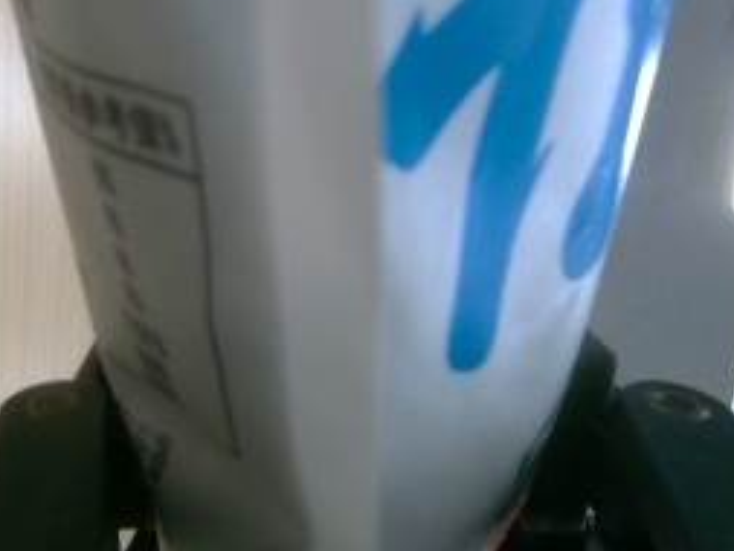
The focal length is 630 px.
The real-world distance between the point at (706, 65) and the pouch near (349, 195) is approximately 1.572 metres.
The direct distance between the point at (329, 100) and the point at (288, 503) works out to 0.039 metres.
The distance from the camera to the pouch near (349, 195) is 0.047 metres.
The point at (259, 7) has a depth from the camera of 0.041 metres.
